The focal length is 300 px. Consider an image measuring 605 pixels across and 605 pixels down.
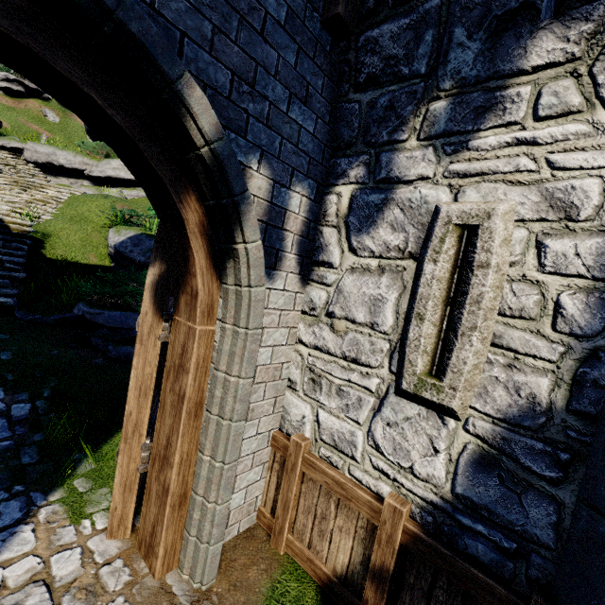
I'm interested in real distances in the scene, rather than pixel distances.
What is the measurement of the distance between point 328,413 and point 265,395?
647 millimetres

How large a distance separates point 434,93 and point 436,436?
265 centimetres

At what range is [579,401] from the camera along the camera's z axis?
1.77 m

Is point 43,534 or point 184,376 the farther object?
point 43,534

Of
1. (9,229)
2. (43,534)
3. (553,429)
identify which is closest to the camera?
(553,429)

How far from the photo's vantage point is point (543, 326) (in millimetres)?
1897

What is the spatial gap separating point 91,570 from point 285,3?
4814mm

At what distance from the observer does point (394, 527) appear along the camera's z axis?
228cm

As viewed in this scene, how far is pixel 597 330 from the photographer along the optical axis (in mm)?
1742

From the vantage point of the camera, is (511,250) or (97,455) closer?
(511,250)

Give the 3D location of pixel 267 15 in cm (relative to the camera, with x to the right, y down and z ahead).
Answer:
(-26, -212, 223)

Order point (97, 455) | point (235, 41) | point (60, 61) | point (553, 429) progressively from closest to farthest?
point (60, 61) < point (553, 429) < point (235, 41) < point (97, 455)

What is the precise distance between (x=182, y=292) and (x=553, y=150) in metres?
2.78

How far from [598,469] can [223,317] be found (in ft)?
8.16

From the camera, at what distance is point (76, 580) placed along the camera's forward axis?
241 cm

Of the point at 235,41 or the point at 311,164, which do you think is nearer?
the point at 235,41

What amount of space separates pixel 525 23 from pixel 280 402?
141 inches

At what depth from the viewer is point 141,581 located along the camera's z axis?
2.49 m

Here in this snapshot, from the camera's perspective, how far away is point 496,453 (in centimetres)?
201

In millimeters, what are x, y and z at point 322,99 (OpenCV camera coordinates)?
(190, -1892, 2822)

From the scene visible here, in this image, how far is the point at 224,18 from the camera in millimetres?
2008

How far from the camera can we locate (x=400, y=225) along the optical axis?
8.35ft

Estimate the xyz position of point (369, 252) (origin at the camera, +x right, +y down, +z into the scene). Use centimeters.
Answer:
(60, -45, 272)
